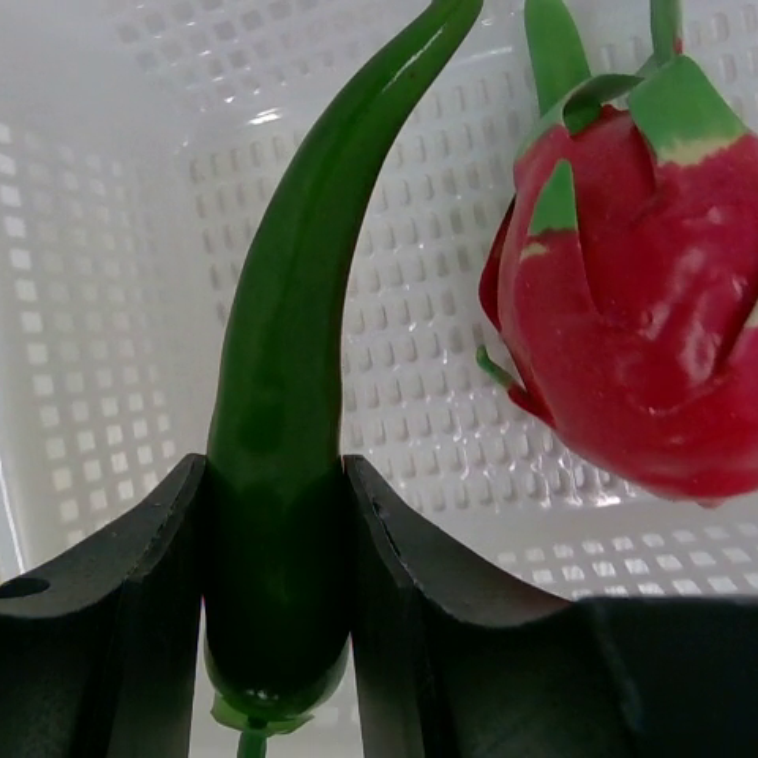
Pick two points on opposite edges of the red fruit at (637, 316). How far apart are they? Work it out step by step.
Actual span ≈ 12.4 cm
Endpoints: (637, 71), (637, 485)
Apparent span = 485 - 71 = 414 px
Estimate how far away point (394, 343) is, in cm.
25.7
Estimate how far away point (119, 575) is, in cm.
7.9
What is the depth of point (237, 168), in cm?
26.7
